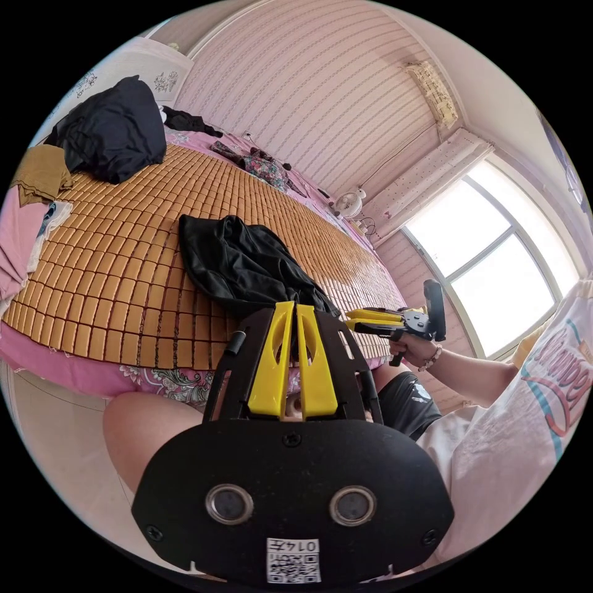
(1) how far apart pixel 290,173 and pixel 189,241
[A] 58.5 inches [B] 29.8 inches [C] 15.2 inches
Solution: [A] 58.5 inches
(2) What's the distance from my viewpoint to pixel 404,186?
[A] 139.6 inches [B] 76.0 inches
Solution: [B] 76.0 inches
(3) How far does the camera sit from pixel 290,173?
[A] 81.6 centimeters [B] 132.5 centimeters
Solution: [B] 132.5 centimeters
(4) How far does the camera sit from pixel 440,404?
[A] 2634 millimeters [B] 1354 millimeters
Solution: [B] 1354 millimeters
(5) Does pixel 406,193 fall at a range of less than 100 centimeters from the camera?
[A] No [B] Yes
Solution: [A] No
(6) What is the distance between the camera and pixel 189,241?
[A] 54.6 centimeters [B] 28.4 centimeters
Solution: [B] 28.4 centimeters
